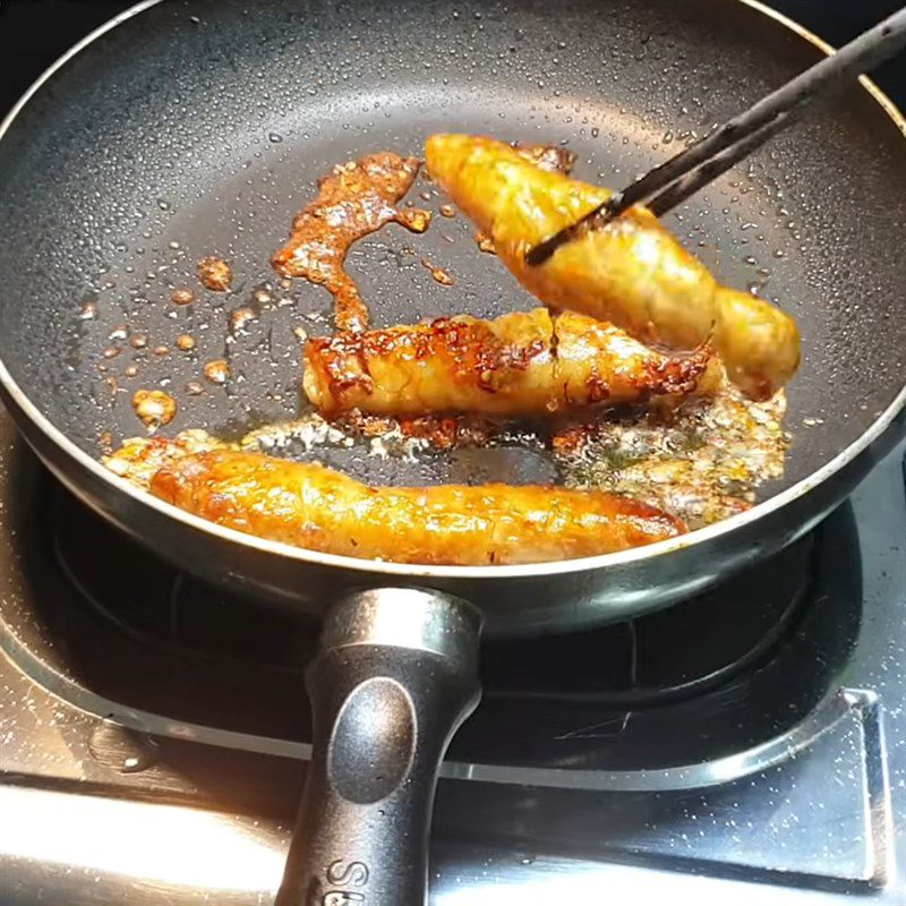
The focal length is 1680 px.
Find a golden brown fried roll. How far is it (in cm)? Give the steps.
Pixel: (404, 513)
Edges: (151, 486), (681, 531)
Span in pixels = sqrt((681 - 151)^2 + (531 - 486)^2) = 532 px
Real span ≈ 13.5 cm
Depth = focal length * real span / span in pixels = 1680 * 13.5 / 532 = 42.6 cm
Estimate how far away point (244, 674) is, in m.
0.435
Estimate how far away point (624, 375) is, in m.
0.482
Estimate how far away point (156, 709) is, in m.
0.427
